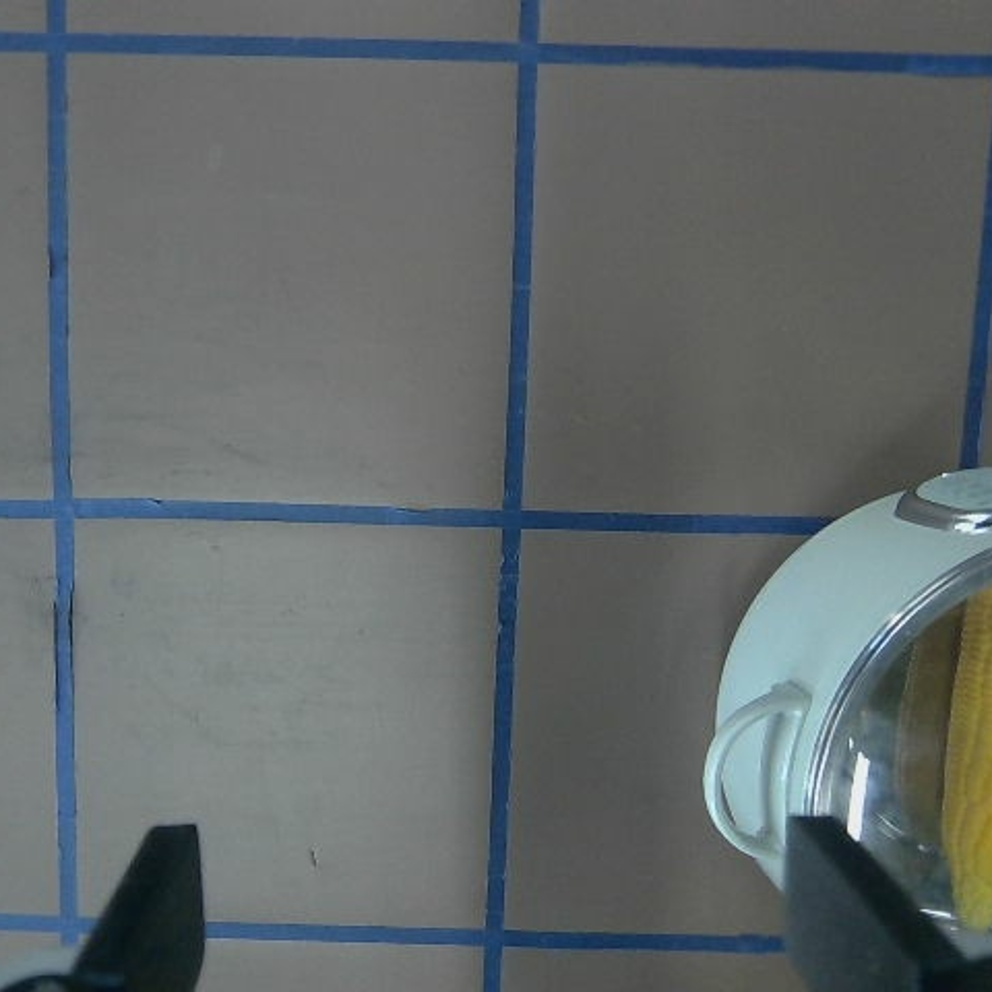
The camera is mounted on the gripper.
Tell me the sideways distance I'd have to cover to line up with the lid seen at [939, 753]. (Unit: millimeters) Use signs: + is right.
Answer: 247
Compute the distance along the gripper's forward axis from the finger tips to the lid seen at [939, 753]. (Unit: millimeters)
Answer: 299
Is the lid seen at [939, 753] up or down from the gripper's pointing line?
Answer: down
